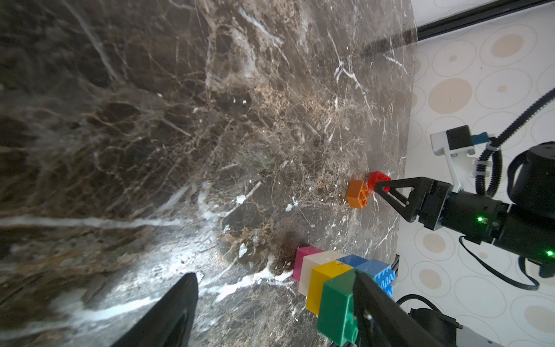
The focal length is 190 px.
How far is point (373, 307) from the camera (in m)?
0.076
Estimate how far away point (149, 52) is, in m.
0.101
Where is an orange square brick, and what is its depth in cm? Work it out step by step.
Position in the image: (357, 192)
Edge pixels: (354, 207), (361, 180)
Span in the image = sqrt((361 - 354)^2 + (207 - 180)^2) = 28 px
True span: about 4.1 cm
Distance from the camera = focal length * true span / span in the image = 190 * 4.1 / 28 = 27.8 cm
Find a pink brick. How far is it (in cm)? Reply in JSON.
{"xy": [305, 251], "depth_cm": 20.7}
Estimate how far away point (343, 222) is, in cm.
30.3
